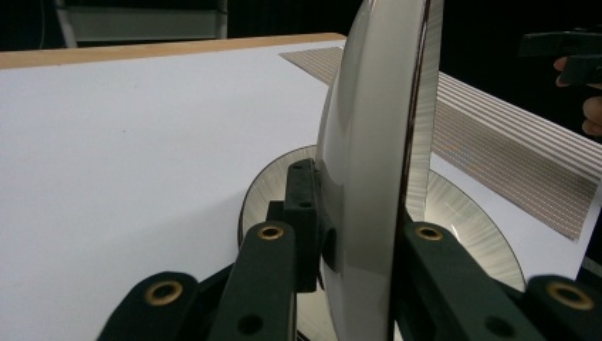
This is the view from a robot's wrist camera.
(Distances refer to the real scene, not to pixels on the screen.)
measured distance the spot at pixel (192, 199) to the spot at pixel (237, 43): 0.410 m
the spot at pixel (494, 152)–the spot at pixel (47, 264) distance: 0.456 m
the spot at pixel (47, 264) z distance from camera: 0.176 m
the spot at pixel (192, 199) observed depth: 0.236 m
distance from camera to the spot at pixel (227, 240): 0.214 m
